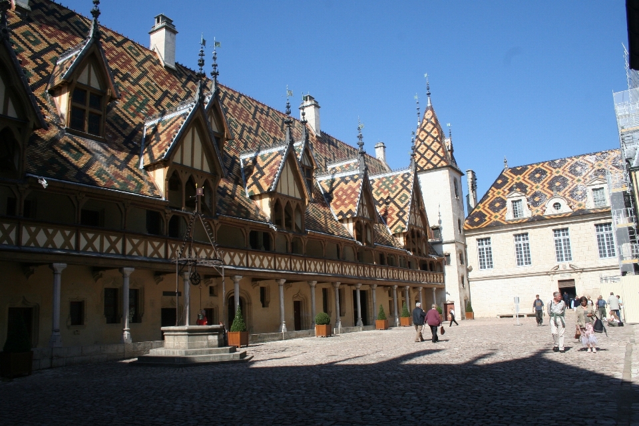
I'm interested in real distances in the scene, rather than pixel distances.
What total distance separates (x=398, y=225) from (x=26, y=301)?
83.0 ft

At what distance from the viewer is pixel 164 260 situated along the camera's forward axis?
1881cm

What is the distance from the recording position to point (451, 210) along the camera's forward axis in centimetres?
4453

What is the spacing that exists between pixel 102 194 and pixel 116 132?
14.4 feet

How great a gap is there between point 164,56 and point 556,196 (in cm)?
3059

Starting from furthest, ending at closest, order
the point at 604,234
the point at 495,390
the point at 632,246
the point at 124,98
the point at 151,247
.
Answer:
the point at 604,234 > the point at 632,246 > the point at 124,98 > the point at 151,247 > the point at 495,390

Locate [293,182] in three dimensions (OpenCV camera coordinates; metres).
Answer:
(-1.17, -1.41, 26.12)

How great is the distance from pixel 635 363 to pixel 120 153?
642 inches

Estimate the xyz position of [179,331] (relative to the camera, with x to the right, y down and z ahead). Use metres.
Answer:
(-3.57, 3.03, 14.65)

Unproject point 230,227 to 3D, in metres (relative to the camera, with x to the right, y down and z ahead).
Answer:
(-3.63, 0.61, 23.48)

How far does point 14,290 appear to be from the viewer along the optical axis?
623 inches

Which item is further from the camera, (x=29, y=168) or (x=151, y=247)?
(x=151, y=247)

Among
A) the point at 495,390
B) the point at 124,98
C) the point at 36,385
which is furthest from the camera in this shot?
the point at 124,98

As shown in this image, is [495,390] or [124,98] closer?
[495,390]

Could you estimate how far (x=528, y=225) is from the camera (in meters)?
43.8

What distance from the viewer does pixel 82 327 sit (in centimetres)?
1747

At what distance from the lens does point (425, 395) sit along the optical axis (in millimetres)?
8227

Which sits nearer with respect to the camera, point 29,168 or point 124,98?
point 29,168

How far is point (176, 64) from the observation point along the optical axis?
2881 cm

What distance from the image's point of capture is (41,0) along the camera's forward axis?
22.4m

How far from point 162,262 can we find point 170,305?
2634 millimetres

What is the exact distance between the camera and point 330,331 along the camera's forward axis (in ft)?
82.1

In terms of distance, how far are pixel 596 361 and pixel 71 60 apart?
1758 cm
